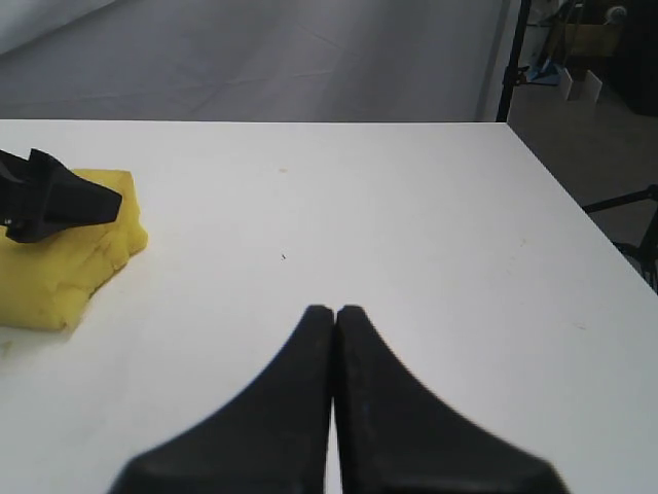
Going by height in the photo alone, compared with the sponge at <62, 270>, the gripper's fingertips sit lower.
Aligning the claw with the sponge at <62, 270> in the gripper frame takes 0.17 metres to the left and 0.07 metres down.
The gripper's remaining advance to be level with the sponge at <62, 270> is 0.21 metres.
